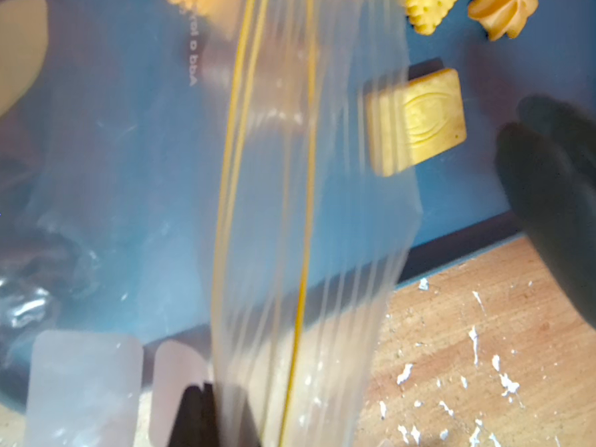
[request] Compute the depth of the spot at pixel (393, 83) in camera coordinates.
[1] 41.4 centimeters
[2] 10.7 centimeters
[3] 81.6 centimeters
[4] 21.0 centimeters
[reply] 4
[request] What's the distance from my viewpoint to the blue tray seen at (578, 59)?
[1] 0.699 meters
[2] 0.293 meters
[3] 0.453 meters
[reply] 2
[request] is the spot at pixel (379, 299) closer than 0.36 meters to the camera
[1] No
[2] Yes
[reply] 2
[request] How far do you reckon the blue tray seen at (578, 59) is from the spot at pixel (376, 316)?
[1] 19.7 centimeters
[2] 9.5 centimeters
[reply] 1
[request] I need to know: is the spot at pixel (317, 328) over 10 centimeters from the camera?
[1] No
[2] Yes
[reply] 2
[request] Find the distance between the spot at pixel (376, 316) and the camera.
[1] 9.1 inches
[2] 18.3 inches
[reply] 1
